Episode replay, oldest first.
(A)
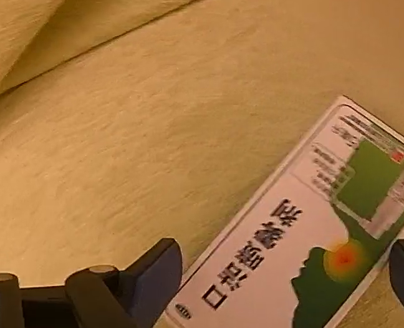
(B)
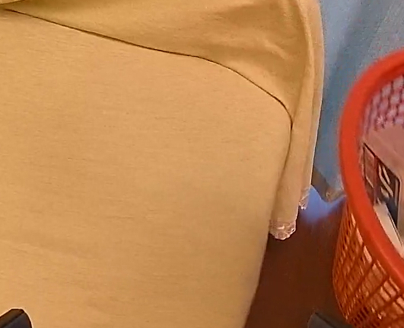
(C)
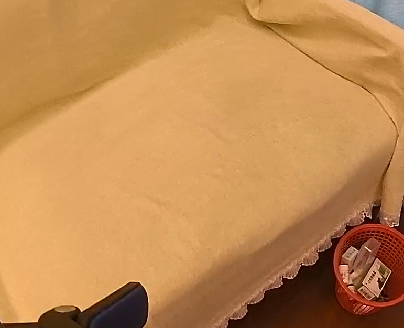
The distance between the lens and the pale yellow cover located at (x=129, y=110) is 74.7 cm.
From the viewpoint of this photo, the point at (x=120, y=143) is 69.6 cm away.
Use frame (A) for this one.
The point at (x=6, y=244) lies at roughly 23.6 cm from the camera.
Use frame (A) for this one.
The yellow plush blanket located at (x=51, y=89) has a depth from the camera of 27.0 cm.
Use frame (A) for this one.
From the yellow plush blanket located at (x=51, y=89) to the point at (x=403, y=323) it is 22.8 cm.
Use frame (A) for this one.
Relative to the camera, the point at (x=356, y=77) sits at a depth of 21.6 cm.
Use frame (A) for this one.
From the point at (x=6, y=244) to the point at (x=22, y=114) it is 7.9 cm.
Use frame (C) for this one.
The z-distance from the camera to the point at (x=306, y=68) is 78.7 cm.
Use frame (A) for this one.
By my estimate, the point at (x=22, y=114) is 26.9 cm from the camera.
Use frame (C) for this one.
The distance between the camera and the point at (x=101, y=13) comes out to 72.5 cm.
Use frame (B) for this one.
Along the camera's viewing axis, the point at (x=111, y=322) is 37.9 cm out.
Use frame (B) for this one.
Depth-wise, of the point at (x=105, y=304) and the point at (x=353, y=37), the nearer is the point at (x=105, y=304).
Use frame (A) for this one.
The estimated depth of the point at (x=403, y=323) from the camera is 17.2 cm.
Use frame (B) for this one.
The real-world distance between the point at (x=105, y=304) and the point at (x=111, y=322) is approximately 1.8 cm.
